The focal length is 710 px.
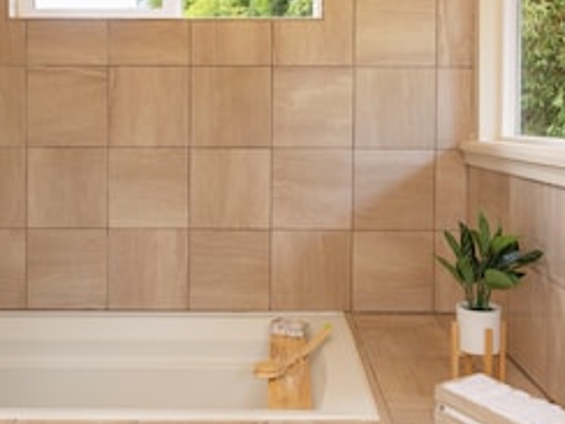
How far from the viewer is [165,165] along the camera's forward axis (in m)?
2.55

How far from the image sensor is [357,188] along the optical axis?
259cm

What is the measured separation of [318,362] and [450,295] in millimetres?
574

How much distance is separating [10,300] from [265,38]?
1326 millimetres

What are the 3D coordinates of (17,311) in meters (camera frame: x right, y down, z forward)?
(-0.96, 0.35, 2.61)

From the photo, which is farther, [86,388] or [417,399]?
[86,388]

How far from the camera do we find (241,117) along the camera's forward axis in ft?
8.29

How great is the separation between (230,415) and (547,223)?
0.91 meters

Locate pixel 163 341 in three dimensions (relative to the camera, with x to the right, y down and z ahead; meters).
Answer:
(-0.42, 0.44, 2.57)

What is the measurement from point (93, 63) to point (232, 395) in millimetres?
1254

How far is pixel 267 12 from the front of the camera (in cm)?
253

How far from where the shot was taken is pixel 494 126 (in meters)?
2.45

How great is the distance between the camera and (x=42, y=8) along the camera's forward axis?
8.32 ft

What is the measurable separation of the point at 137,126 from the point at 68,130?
0.25 metres

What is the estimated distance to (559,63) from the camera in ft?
6.70

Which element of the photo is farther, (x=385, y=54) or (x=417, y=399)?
(x=385, y=54)

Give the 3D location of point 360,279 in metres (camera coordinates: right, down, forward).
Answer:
(0.28, 0.23, 2.63)

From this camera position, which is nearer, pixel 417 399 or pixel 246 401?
pixel 417 399

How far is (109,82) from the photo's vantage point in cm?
249

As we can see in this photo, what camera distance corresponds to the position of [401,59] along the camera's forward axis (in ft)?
8.27

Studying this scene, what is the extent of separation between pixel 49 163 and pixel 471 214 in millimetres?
1525
